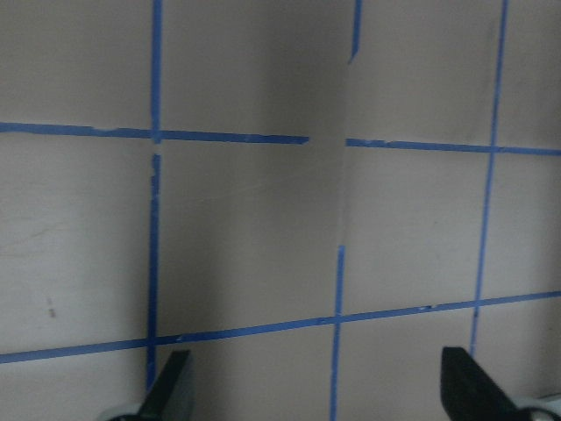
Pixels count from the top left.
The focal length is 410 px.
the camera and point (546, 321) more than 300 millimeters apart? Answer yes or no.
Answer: yes
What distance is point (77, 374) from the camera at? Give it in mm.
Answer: 450 millimeters
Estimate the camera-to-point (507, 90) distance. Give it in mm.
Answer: 618 millimeters
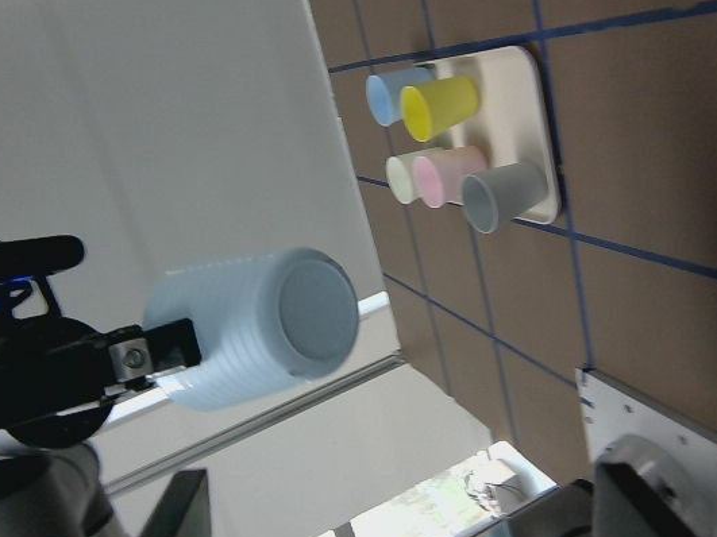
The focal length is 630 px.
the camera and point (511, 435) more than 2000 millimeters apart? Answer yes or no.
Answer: no
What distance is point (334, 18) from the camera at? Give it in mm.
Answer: 1007 millimeters
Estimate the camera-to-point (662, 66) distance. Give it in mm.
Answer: 514 millimeters
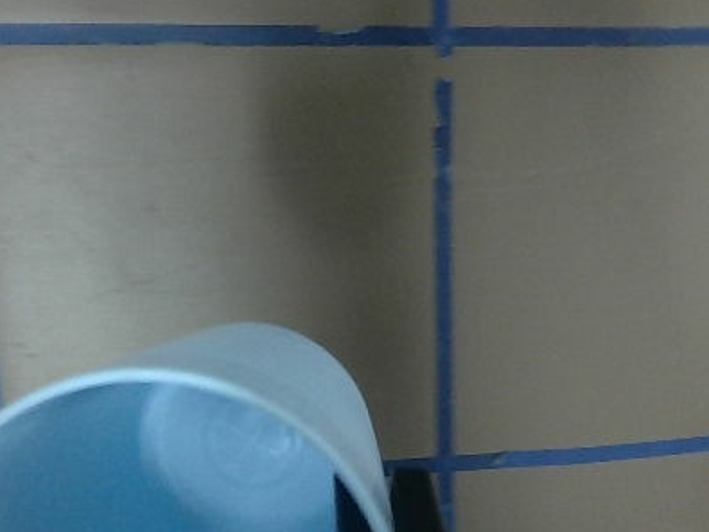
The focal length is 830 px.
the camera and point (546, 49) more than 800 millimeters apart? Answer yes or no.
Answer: no
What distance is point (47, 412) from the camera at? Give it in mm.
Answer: 178 millimeters
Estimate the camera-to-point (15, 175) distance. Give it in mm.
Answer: 400 millimeters
